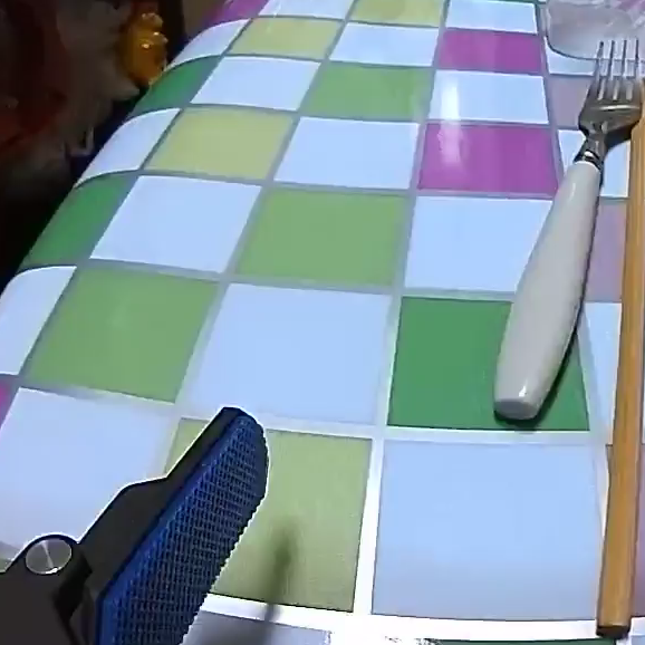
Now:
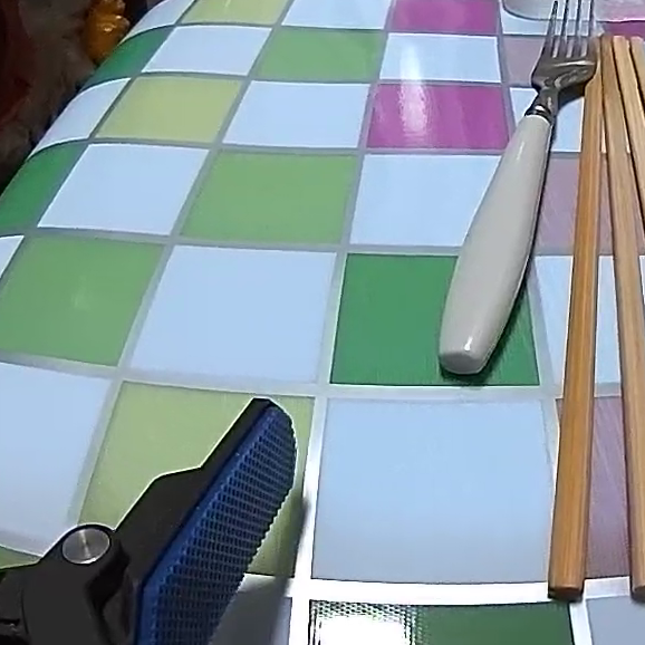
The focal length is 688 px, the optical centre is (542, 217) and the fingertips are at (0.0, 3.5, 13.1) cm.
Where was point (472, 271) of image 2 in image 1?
[526, 318]
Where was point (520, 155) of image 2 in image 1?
[570, 202]
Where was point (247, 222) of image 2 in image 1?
[300, 261]
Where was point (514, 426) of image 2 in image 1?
[565, 470]
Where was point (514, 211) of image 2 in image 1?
[566, 259]
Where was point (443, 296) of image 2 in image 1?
[497, 342]
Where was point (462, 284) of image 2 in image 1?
[516, 330]
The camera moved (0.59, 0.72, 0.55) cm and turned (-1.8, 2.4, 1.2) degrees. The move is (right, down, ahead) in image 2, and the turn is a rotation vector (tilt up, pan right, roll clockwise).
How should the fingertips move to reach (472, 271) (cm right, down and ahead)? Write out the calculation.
Match in image 1: (526, 318)
Lens distortion: small
With the camera's turn undone = (526, 318) rotated by (1.8, -2.4, -1.2) degrees = (499, 297)
Disparity in x = 499 - 472 = 27 px
Pixels from centre = 499 - 542 = -43 px
Depth = (focal length · move right - pixels from centre · move ahead) / disparity = (688 · 0.59 - (-43) · 0.55) / 27 = (405.92 - (-23.65)) / 27 = 429.57 / 27 = 15.9 cm
Right of the camera = (x - centre x) · depth / focal length = (472 - 542) · 15.9 / 688 = -1.6 cm
Down from the camera = (y - centre y) · depth / focal length = (271 - 217) · 15.9 / 688 = 1.2 cm
Offset = (right, down, depth) - fingertips = (-1.6, 1.2, 15.9) - (0.0, 3.5, 13.1) = (-1.6, -2.3, 2.8) cm
Would closing now pinch that exact spot? no
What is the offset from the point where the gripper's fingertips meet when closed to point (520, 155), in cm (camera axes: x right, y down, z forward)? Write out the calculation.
Match in image 1: (570, 202)
Lens distortion: small
With the camera's turn undone = (570, 202) rotated by (1.8, -2.4, -1.2) degrees = (541, 180)
Disparity in y = 180 - 155 = 25 px
Pixels from centre = 180 - 217 = -37 px
Depth = (focal length · move down - pixels from centre · move ahead) / disparity = (688 · 0.72 - (-37) · 0.55) / 25 = (495.36 - (-20.35)) / 25 = 515.71 / 25 = 20.6 cm
Right of the camera = (x - centre x) · depth / focal length = (520 - 542) · 20.6 / 688 = -0.7 cm
Down from the camera = (y - centre y) · depth / focal length = (155 - 217) · 20.6 / 688 = -1.9 cm
Offset = (right, down, depth) - fingertips = (-0.7, -1.9, 20.6) - (0.0, 3.5, 13.1) = (-0.7, -5.4, 7.5) cm
Would closing now pinch that exact spot? no
